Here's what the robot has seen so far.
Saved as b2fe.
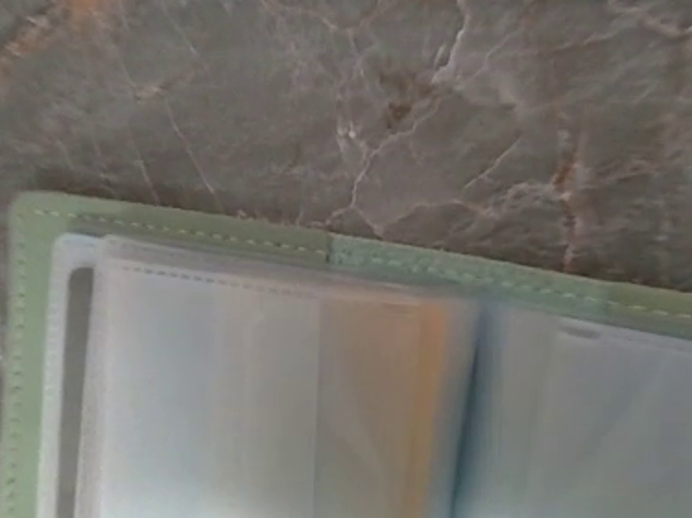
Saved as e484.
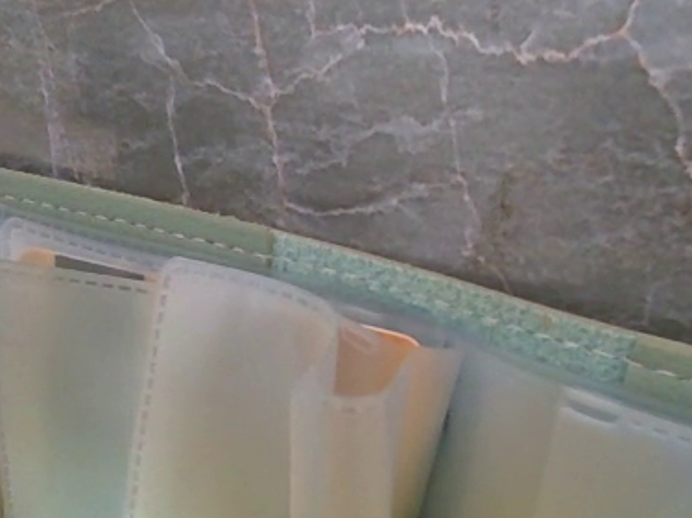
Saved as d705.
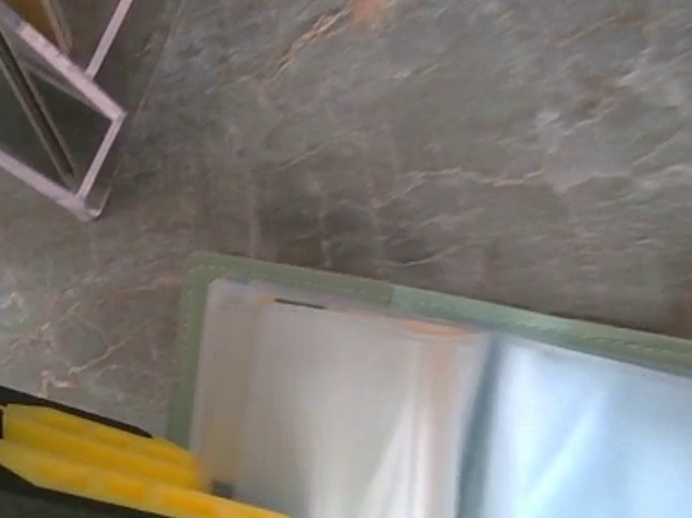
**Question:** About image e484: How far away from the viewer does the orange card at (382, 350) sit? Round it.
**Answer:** Roughly 8cm.

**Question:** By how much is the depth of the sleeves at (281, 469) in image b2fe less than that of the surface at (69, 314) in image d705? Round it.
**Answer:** 11cm.

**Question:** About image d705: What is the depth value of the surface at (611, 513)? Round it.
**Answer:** Roughly 14cm.

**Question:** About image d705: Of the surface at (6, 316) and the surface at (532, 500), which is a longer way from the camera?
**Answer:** The surface at (6, 316).

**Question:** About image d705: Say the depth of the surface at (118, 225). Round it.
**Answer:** Roughly 21cm.

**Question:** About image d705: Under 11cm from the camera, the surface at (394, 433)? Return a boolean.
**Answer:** False

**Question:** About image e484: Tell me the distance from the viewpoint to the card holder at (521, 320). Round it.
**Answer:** Roughly 8cm.

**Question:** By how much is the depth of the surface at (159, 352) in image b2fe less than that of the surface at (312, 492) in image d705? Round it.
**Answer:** 5cm.

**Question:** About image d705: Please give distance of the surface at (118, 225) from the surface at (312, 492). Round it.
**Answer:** Roughly 10cm.

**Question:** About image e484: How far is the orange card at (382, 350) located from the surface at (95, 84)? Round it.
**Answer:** Roughly 5cm.

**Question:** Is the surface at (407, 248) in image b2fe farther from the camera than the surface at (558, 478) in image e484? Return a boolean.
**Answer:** True

